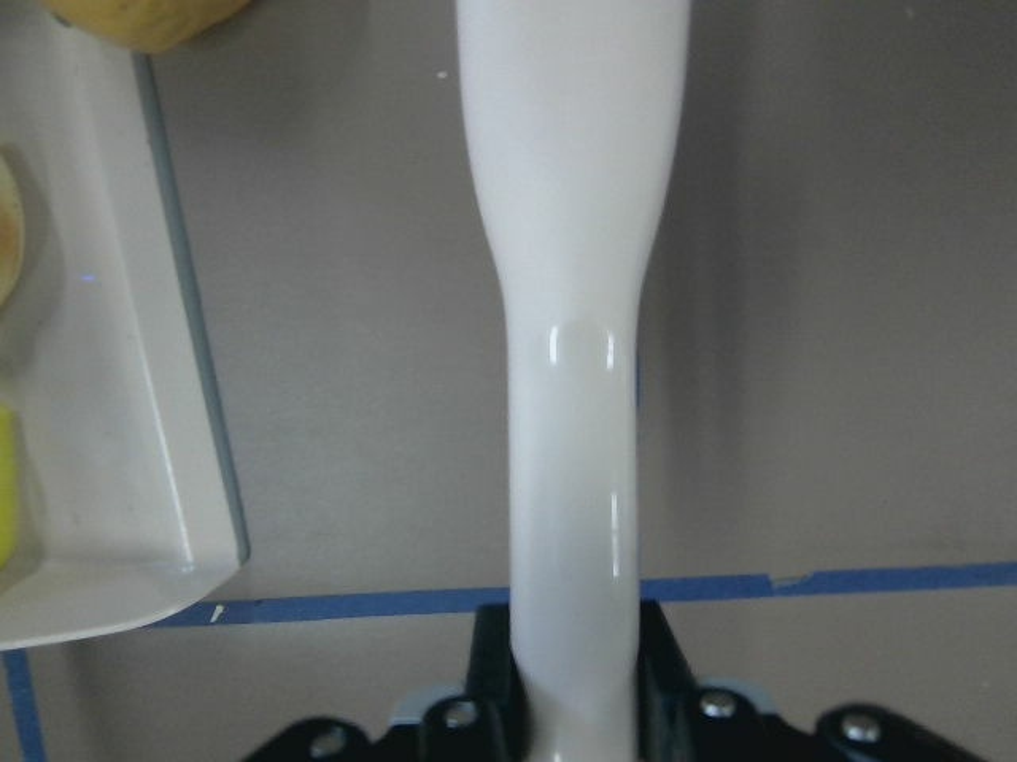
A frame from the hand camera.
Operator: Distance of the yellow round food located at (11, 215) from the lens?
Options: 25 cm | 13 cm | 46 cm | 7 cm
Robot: 25 cm
